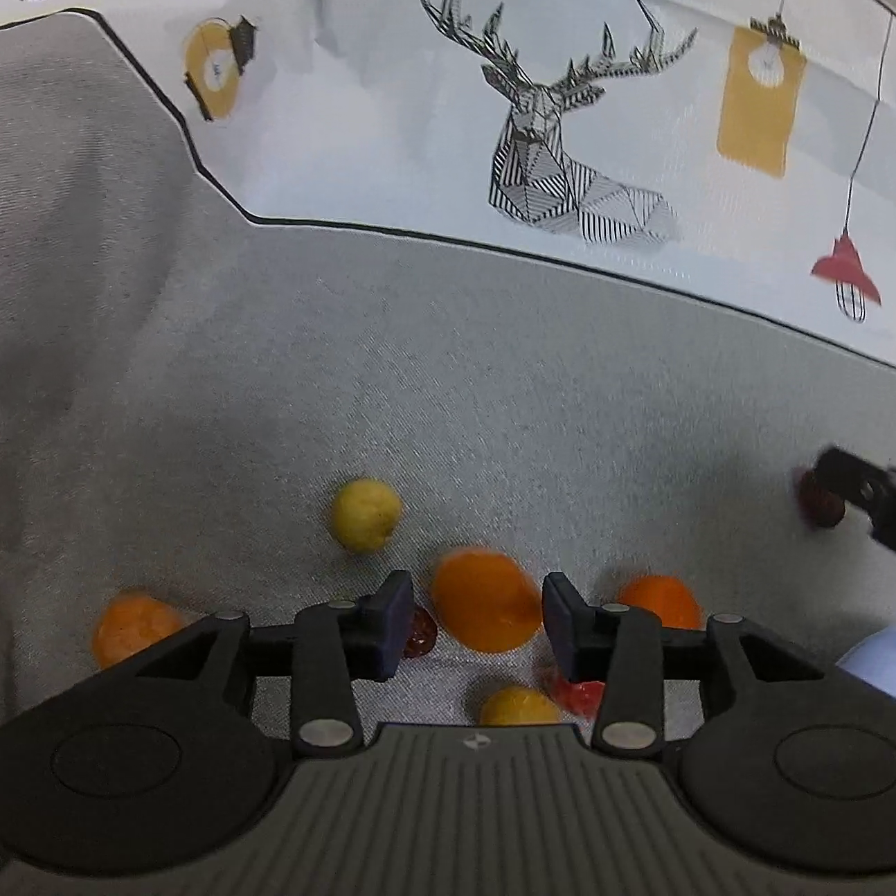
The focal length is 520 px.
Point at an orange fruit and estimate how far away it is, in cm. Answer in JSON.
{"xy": [486, 600], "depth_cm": 16.9}
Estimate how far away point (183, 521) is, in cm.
18.5
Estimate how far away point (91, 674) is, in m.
0.151
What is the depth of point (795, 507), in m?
0.235
